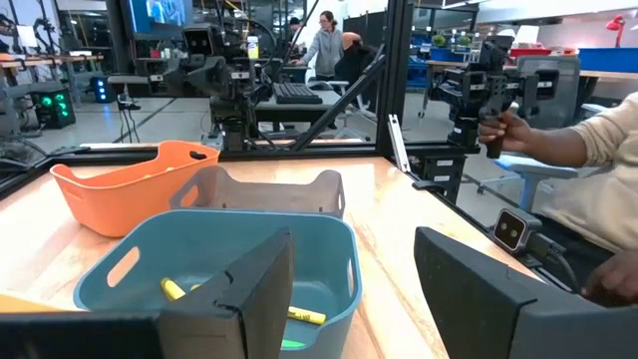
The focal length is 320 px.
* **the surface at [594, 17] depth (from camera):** 124.9 inches
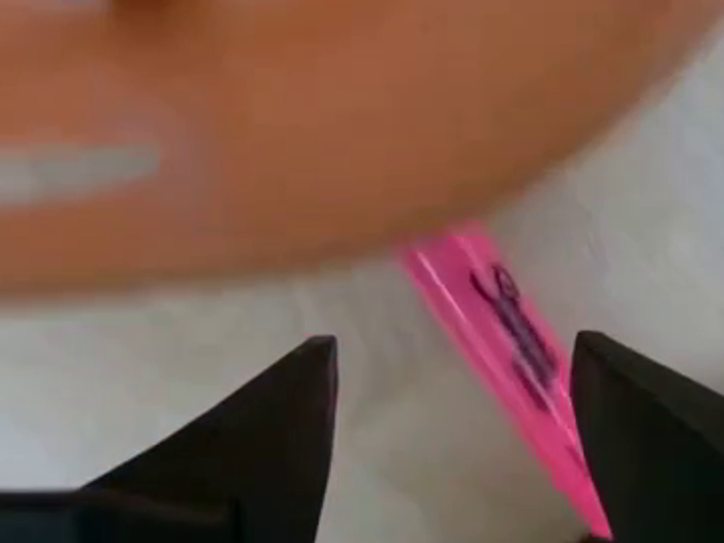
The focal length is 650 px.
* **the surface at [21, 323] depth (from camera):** 6.0 inches
